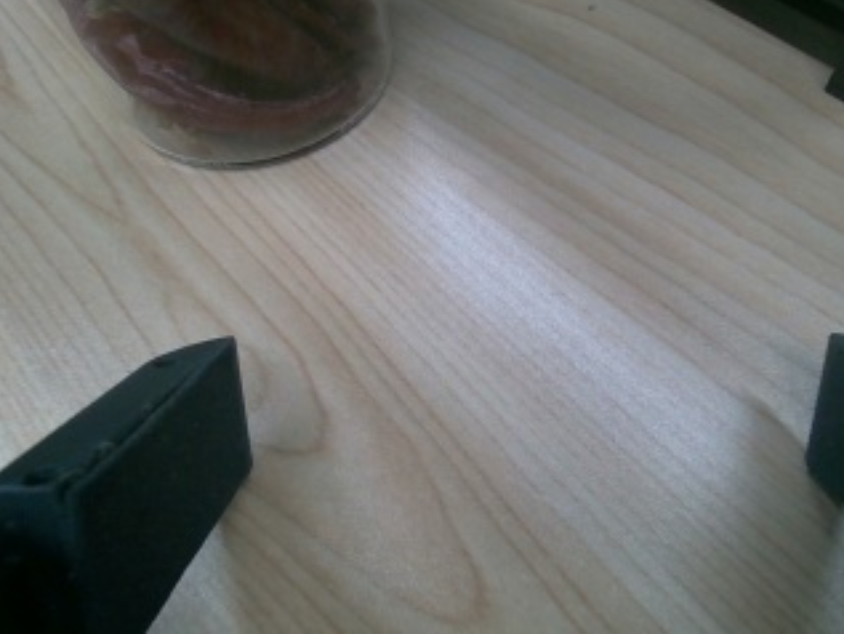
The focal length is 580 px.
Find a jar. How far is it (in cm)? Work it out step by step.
Position in the image: (248, 73)
Edges: (118, 79), (384, 79)
Apparent span = 384 − 118 = 266 px
Physical span ≈ 5.3 cm
Distance = focal length × physical span / apparent span = 580 × 5.3 / 266 = 11.6 cm
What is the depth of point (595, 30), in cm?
14.4
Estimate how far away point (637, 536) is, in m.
0.090
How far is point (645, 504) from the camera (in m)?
0.092
